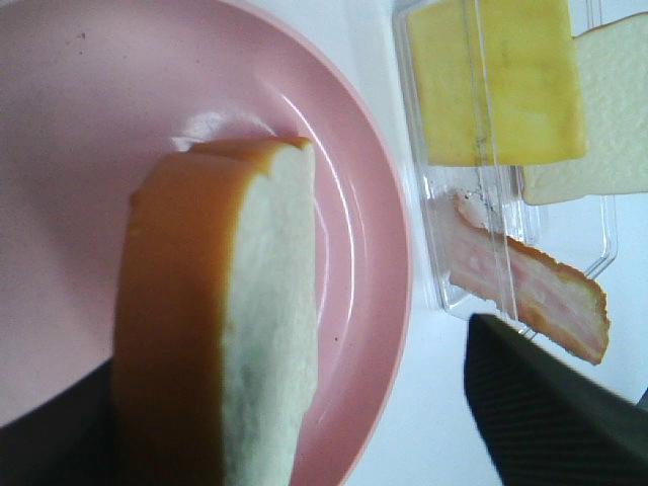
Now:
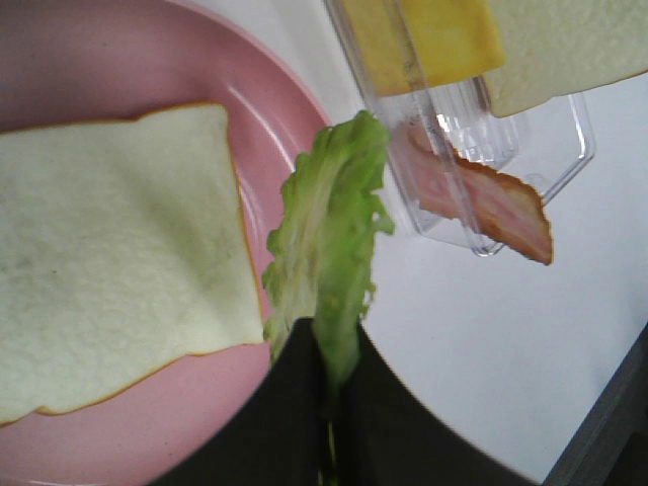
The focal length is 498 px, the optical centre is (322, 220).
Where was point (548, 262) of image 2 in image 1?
[596, 362]
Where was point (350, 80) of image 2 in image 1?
[407, 142]
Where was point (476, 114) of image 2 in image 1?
[508, 198]
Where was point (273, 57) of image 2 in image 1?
[362, 106]
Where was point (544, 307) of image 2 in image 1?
hidden
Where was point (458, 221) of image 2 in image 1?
[493, 303]
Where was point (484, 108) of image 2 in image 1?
[516, 194]
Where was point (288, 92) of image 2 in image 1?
[365, 143]
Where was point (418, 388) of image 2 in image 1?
[417, 473]
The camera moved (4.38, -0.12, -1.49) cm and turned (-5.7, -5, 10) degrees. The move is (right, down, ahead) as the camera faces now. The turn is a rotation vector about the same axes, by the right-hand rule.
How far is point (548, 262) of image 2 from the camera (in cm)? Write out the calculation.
Match in image 1: (596, 362)
Lens distortion: small
Without the rotation = (596, 362) rotated by (5.7, 5, -10) degrees = (667, 261)
Parallax in x = 667 - 548 = 119 px
Pixels from centre = 667 - 322 = 345 px
Depth = (focal length · move right - pixels from centre · move ahead) / parallax = (498 · 4.38 - 345 · (-1.49)) / 119 = (2181.24 - (-514.05)) / 119 = 2695.29 / 119 = 22.6 cm
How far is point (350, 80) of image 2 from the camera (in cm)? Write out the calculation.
Match in image 1: (407, 142)
Lens distortion: small
Without the rotation = (407, 142) rotated by (5.7, 5, -10) degrees = (435, 70)
Parallax in x = 435 - 350 = 85 px
Pixels from centre = 435 - 322 = 113 px
Depth = (focal length · move right - pixels from centre · move ahead) / parallax = (498 · 4.38 - 113 · (-1.49)) / 85 = (2181.24 - (-168.37)) / 85 = 2349.61 / 85 = 27.6 cm
